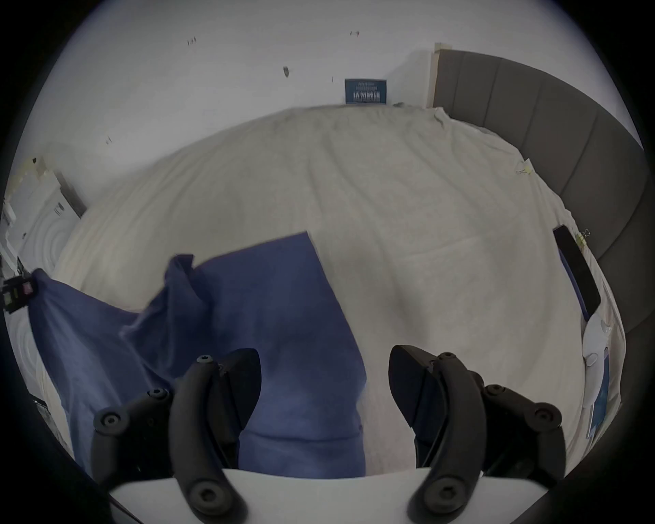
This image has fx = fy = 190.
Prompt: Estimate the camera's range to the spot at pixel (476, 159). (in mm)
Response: I'd say 274 mm.

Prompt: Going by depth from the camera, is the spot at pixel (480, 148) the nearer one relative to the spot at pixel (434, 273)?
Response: no

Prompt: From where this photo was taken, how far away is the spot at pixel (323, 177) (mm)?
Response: 260 mm, roughly.

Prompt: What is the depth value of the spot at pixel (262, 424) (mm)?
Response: I'd say 115 mm.

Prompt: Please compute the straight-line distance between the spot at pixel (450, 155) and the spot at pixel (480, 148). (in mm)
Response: 135 mm

